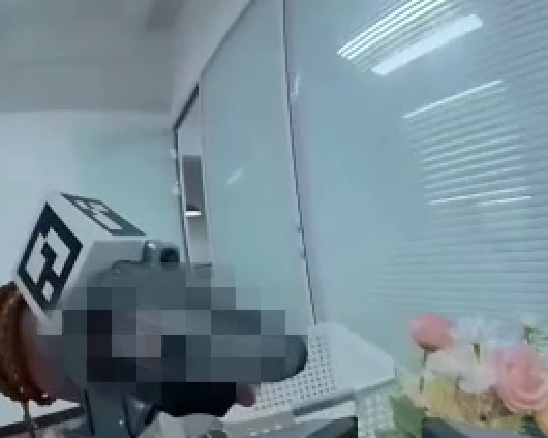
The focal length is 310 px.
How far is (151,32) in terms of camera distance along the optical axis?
9.927 ft

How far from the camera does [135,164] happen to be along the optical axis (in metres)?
2.894

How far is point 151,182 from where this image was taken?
294.2 cm

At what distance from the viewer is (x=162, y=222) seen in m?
2.945

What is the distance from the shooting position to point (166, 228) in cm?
295.3

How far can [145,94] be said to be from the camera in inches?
117.35

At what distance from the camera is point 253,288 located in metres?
1.770

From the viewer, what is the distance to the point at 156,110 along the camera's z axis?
118.44 inches
